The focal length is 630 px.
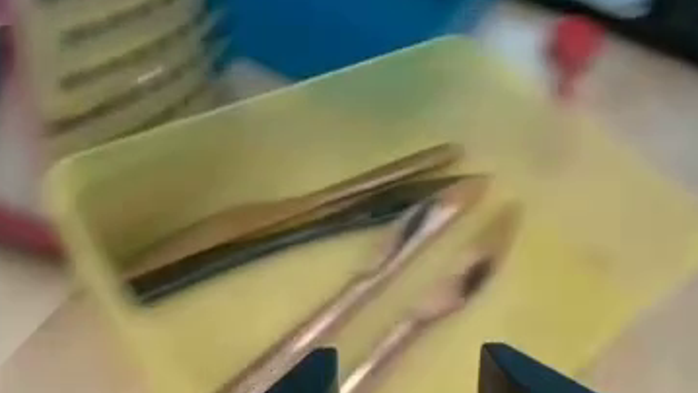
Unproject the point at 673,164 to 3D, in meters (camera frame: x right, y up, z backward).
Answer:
(0.231, 0.022, -0.451)

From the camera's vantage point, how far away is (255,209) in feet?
1.107

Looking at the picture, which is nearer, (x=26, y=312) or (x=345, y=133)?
(x=26, y=312)

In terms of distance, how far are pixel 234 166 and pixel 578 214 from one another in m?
0.192

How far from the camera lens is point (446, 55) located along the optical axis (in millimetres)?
381

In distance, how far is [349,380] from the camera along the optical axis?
27.5 cm

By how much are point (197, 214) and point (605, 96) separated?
0.342m

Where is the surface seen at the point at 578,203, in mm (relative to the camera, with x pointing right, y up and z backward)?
(129, -4, -354)

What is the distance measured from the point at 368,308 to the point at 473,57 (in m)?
0.168

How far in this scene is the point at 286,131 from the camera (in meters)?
0.335

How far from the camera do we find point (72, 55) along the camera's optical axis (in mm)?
240

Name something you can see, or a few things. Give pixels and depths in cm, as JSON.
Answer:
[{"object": "yellow tray", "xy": [576, 193], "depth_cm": 35.4}, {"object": "black knife", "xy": [244, 251], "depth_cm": 31.5}]

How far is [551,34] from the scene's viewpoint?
537mm

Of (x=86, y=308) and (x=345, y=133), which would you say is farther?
(x=345, y=133)

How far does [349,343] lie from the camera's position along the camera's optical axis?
29.1 centimetres

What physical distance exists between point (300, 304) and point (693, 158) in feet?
1.073

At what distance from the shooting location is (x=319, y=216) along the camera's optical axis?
0.342 metres

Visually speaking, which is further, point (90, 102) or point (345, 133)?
point (345, 133)
